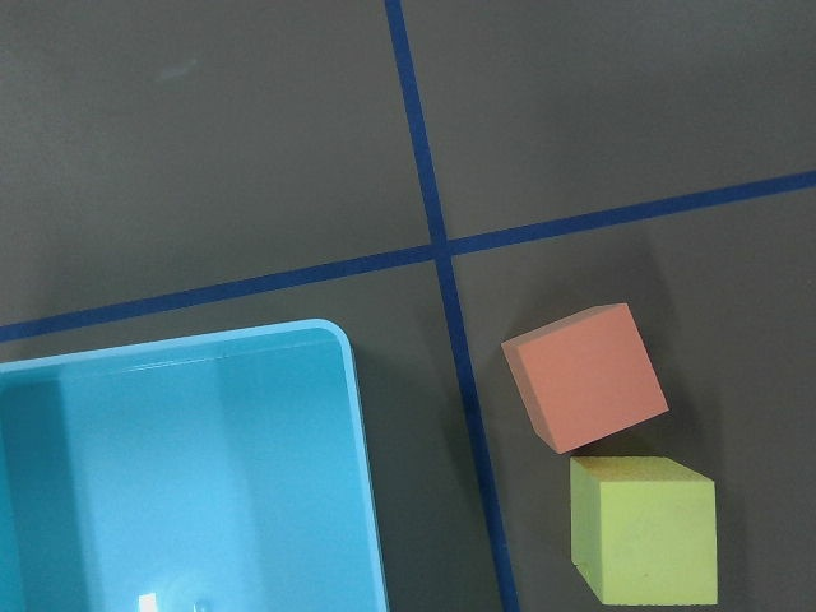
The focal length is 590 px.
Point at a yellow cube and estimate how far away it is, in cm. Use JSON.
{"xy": [641, 529], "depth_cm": 30.8}
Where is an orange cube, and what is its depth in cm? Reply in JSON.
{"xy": [584, 378], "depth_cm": 31.1}
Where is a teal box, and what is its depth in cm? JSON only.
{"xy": [179, 472], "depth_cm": 36.8}
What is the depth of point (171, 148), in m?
0.37
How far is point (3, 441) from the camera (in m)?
0.37
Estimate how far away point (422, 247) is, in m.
0.37
